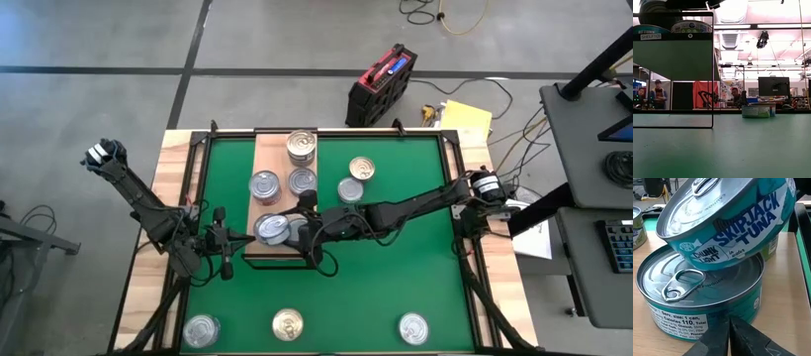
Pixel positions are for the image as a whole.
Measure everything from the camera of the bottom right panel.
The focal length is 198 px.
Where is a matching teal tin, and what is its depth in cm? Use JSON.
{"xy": [699, 299], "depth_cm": 10.9}
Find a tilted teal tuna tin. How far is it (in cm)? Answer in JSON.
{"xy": [723, 220], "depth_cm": 8.7}
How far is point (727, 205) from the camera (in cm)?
8.3
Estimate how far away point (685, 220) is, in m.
0.11
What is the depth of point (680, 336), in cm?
12.3
